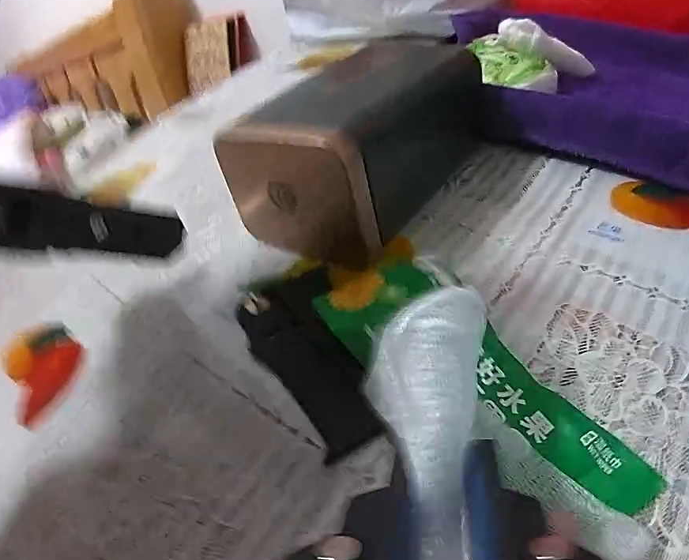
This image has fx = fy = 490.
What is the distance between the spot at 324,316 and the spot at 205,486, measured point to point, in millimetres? My estimate is 75 mm.
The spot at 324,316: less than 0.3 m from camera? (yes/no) Yes.
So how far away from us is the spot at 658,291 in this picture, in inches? The camera is 6.4 in from the spot at 658,291.
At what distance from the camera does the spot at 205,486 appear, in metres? It's 0.151 m away.
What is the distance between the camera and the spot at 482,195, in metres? That's 0.234 m.
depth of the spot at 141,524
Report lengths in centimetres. Approximately 14.5 cm.
